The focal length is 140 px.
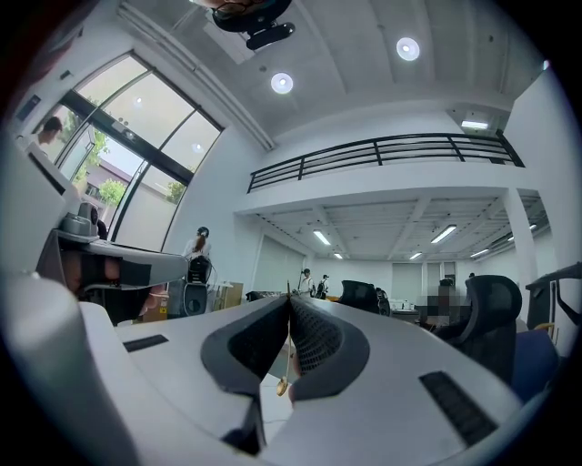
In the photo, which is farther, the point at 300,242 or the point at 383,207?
the point at 300,242

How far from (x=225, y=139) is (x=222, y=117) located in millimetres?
650

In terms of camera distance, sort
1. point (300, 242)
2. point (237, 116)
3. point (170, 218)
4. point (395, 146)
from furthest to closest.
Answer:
point (300, 242), point (237, 116), point (170, 218), point (395, 146)

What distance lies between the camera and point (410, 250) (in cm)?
409.3

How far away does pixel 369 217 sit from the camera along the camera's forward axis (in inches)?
106.83

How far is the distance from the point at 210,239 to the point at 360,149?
336.5cm

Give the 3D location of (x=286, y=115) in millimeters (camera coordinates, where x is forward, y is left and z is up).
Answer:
(3585, 178, 3612)

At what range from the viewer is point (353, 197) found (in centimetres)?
186.4

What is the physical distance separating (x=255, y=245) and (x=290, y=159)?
235.6 cm

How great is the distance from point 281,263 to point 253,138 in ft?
13.54

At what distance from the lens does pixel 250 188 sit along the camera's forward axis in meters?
3.37

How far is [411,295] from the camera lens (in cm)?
430.8

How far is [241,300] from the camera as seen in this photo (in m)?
2.97

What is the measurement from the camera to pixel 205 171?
246.7 centimetres

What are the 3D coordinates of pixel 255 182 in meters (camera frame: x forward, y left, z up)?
(3.342, 0.936, 1.206)

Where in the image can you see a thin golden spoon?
(283, 385)

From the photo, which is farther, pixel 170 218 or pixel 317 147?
pixel 317 147

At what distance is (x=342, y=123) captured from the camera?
273.4 centimetres
